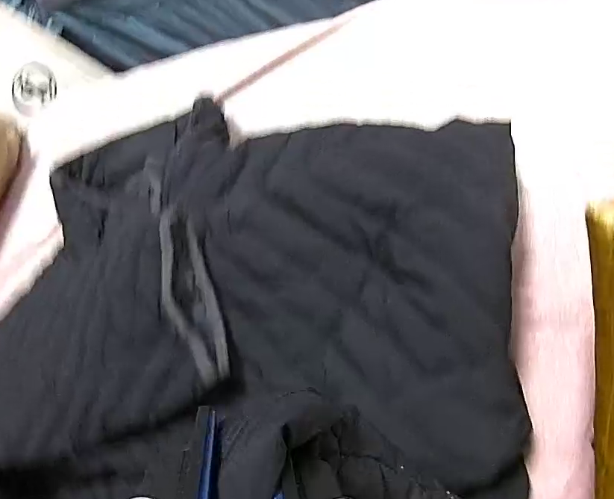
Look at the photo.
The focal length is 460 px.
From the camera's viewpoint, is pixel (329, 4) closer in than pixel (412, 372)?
No
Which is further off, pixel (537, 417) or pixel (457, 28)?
Pixel (457, 28)
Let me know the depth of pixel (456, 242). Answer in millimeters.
239 mm
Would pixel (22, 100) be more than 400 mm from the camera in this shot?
Yes
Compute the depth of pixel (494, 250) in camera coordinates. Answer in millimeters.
228 mm
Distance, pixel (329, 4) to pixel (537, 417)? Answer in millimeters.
1007 mm
